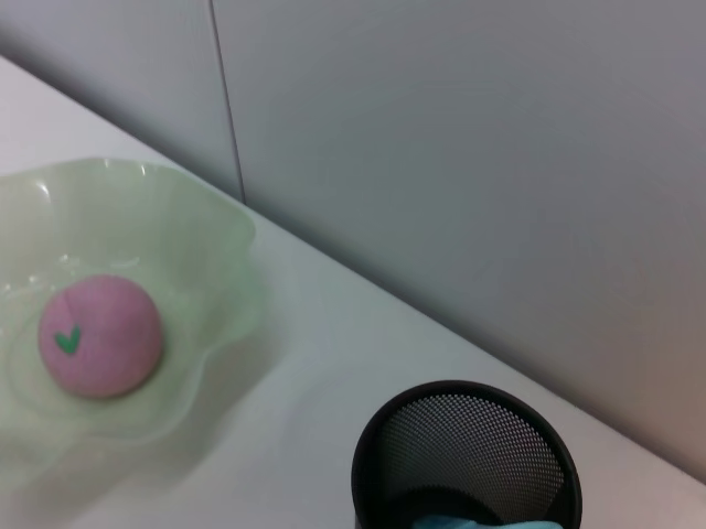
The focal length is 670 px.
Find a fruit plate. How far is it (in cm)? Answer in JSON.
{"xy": [143, 223], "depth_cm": 43.7}
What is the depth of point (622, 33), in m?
0.248
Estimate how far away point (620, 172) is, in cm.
28.3
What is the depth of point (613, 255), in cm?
31.0
